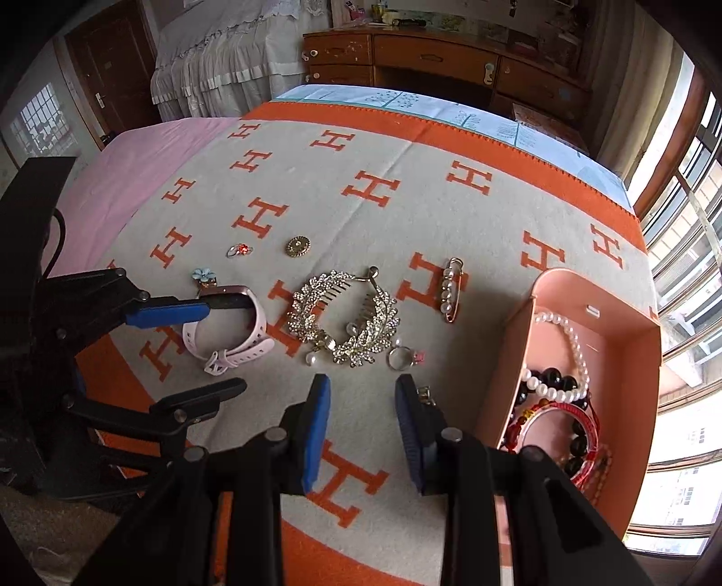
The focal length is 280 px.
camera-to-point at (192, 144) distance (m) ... 0.610
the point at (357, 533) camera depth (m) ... 0.126
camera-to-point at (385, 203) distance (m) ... 0.238
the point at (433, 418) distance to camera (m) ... 0.088
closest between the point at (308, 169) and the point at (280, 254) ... point at (280, 254)
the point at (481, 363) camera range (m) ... 0.168
